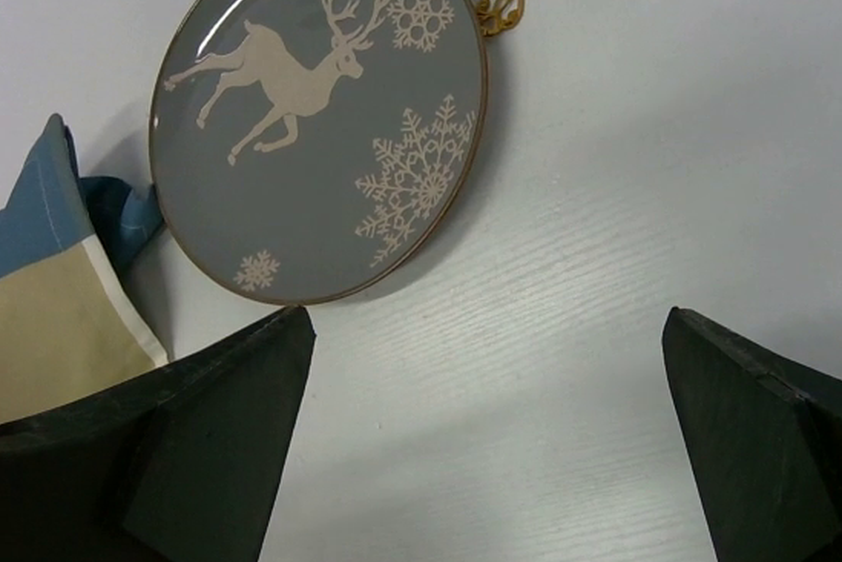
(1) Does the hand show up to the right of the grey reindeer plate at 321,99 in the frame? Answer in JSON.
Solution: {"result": true}
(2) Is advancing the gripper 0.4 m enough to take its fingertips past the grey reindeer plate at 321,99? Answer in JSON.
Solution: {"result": true}
